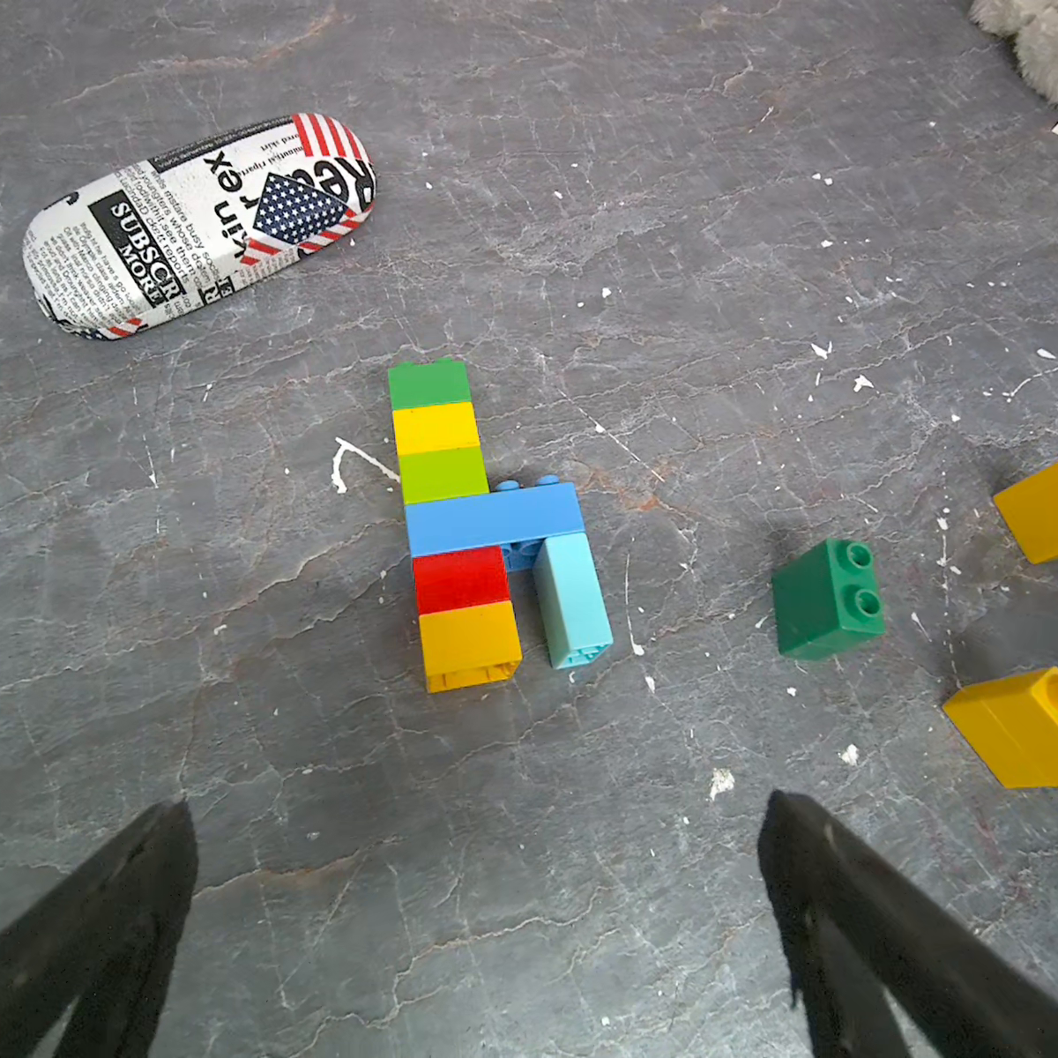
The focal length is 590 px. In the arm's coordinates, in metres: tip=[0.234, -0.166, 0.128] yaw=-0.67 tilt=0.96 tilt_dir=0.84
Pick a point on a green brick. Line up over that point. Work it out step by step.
Green brick: pixel (826, 599)
Going straight down, the gripper lands at: (447, 841)
Error right in the picture ≈ 0.130 m
Error up in the picture ≈ 0.070 m
Picture right, in the arm's axes = (cos(yaw), sin(yaw)) = (cos(-0.67), sin(-0.67)) = (0.784, -0.621)
Picture up, in the arm's axes = (-sin(yaw), cos(yaw)) = (0.621, 0.784)
Move = error right * picture right + error up * picture up = 0.130 * (0.784, -0.621) + 0.070 * (0.621, 0.784) = (0.145, -0.026) m
Target = tip + move = (0.234, -0.166) + (0.145, -0.026) = (0.379, -0.192) m
Length of the move = sqrt(0.145^2 + (-0.026)^2) = 0.147 m
Lined up before moving (within 0.02 m)? 0.147 >= 0.02, so no
